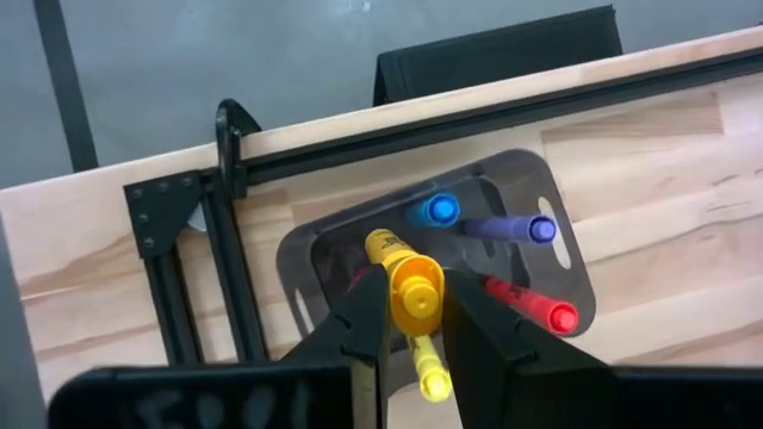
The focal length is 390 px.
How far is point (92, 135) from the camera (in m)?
1.142
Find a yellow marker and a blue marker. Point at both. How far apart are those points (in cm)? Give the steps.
Yellow marker: at (414, 269), depth ≈ 10.4 cm
Blue marker: at (433, 213), depth ≈ 21.9 cm
Gap in the image plane ≈ 2.5 cm
Depth gap = 21.9 - 10.4 = 11.5 cm
Distance = sqrt(gap in the image plane^2 + depth gap^2) = sqrt(2.5^2 + 11.5^2) = 11.8 cm
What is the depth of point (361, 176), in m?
0.338
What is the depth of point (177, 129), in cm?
114.8
